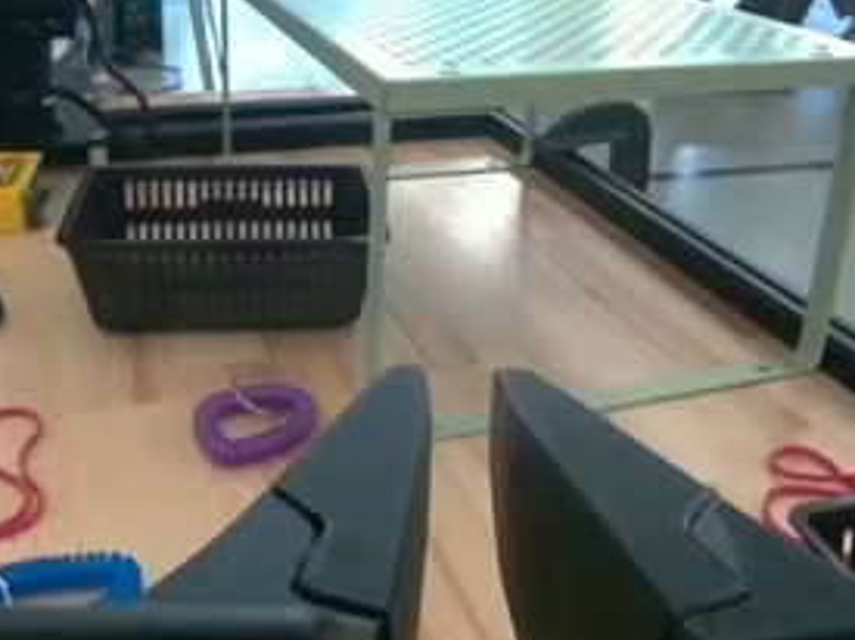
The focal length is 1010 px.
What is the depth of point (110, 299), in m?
0.479
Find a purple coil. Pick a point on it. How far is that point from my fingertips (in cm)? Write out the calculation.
Where the fingertips would meet: pixel (474, 408), depth ≈ 10.9 cm
Purple coil: pixel (278, 399), depth ≈ 43.4 cm
Ahead = object depth − fingertip depth = 43.4 − 10.9 = 32.5 cm
Right of the fingertips ≈ -5.3 cm
Down from the fingertips ≈ 5.2 cm
Straight-line distance = √(ahead² + right² + down²) = √(32.5² + (-5.3)² + 5.2²) = 33.3 cm
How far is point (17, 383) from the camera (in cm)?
44.6
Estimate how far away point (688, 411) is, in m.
0.443
